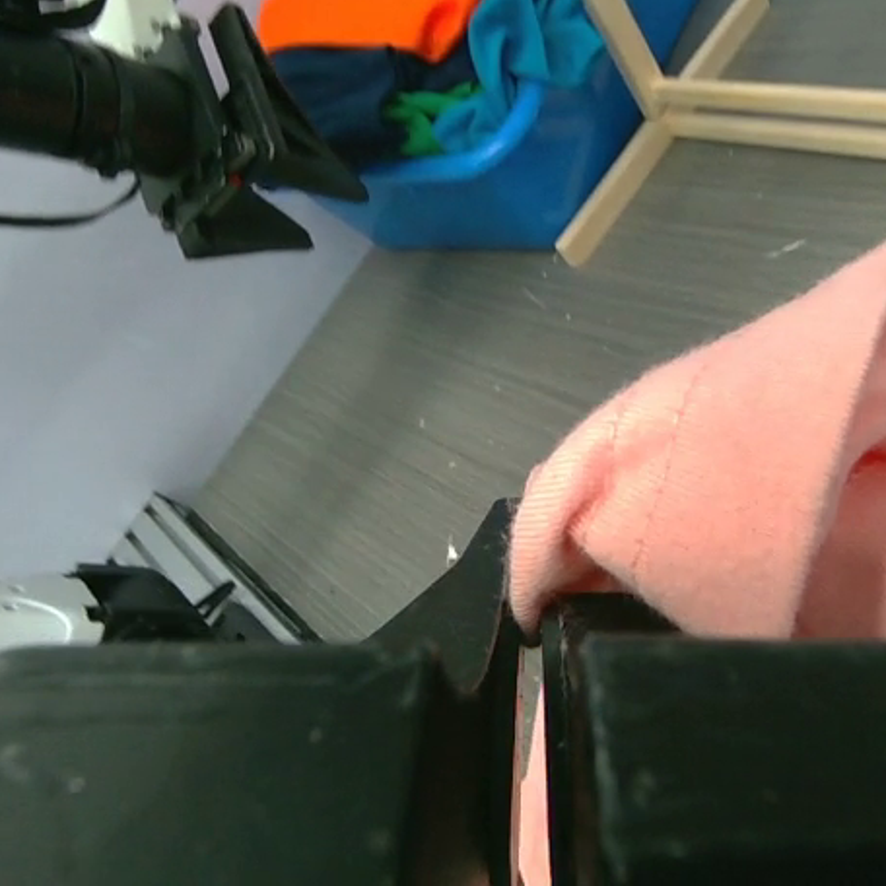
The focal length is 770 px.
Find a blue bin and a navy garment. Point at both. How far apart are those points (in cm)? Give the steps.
Blue bin: pixel (506, 195), depth ≈ 53.7 cm
Navy garment: pixel (342, 88), depth ≈ 51.2 cm
Offset in the image plane ≈ 12.7 cm
Depth offset = 53.7 − 51.2 = 2.5 cm
Distance = √(offset in the image plane² + depth offset²) = √(12.7² + 2.5²) = 12.9 cm
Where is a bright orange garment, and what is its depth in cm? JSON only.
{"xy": [410, 2], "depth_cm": 54.3}
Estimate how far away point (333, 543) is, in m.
0.58
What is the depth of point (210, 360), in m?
0.74
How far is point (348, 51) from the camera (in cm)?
53.0
